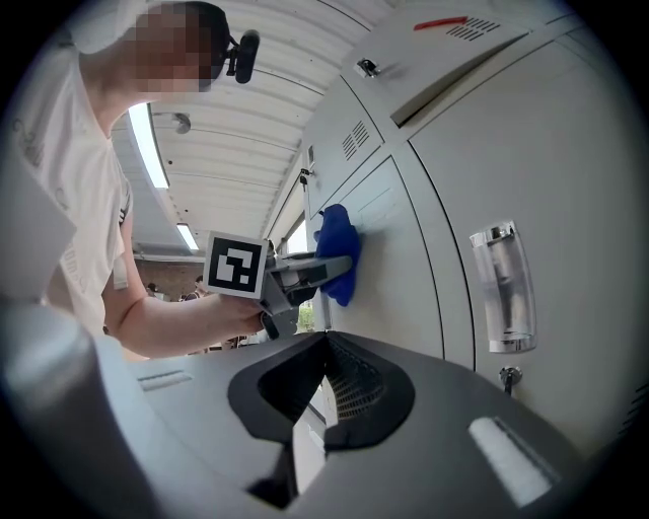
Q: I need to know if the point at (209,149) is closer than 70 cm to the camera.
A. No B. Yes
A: A.
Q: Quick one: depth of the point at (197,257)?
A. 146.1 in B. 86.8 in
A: A.
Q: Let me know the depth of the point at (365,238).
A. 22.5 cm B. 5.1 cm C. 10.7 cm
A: A.
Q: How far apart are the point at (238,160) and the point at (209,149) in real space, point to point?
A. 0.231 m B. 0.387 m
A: B.
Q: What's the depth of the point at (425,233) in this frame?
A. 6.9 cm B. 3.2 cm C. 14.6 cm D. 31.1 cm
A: C.
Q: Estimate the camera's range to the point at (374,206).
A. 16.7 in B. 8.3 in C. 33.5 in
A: B.
